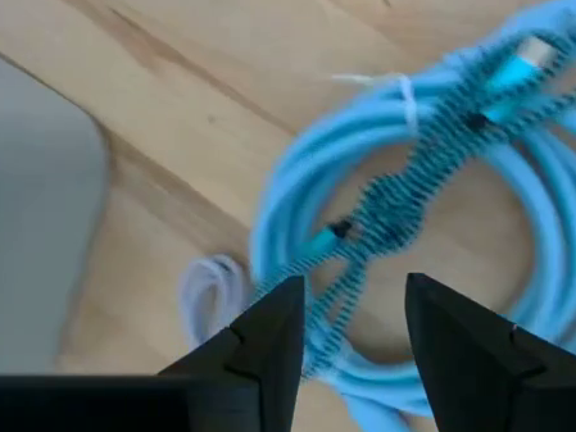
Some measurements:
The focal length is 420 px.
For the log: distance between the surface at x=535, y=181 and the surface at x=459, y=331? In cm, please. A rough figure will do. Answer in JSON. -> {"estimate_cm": 7}
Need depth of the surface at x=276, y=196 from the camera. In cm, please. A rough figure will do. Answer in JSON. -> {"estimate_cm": 15}
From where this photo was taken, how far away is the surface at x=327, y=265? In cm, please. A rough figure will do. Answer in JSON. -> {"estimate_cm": 17}
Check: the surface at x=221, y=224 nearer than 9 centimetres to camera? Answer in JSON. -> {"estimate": false}
